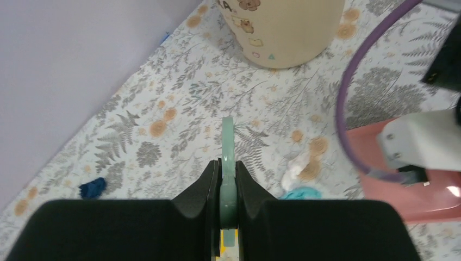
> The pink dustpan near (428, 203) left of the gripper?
no
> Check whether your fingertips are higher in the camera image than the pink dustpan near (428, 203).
yes
